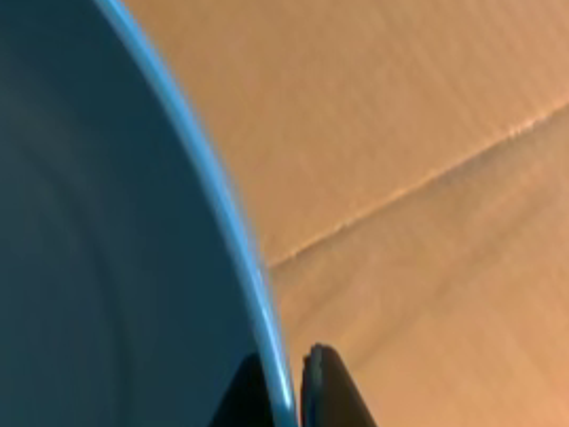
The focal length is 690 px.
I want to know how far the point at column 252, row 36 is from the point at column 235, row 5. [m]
0.015 m.
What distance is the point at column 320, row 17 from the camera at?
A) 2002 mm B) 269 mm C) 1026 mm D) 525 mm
B) 269 mm
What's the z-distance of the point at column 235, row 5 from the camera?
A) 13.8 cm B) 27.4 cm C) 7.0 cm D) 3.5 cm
B) 27.4 cm
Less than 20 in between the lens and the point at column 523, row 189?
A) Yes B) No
A) Yes
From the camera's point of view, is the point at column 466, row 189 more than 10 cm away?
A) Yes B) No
A) Yes
